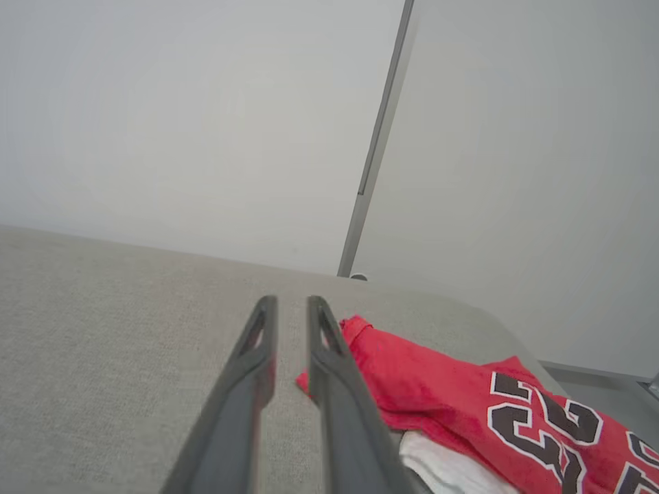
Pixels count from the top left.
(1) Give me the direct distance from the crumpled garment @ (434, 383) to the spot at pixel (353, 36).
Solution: Estimated: 20.7 in.
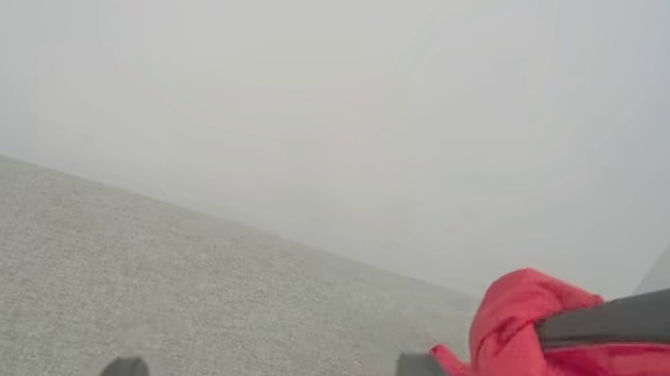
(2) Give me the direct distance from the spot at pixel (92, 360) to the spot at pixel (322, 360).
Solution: Estimated: 4.8 in.
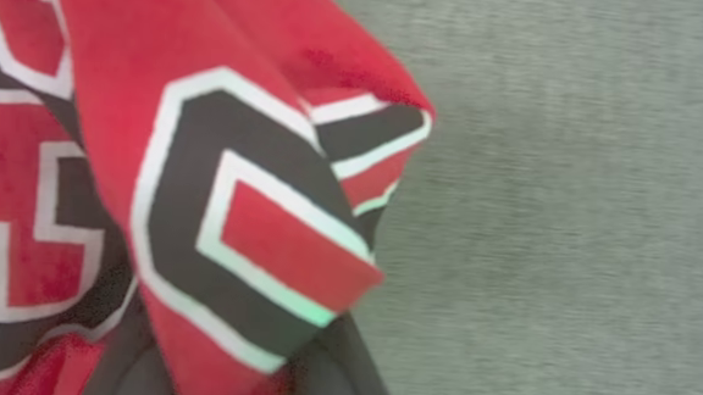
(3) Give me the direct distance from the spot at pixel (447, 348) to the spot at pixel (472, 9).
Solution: Estimated: 3.5 in.
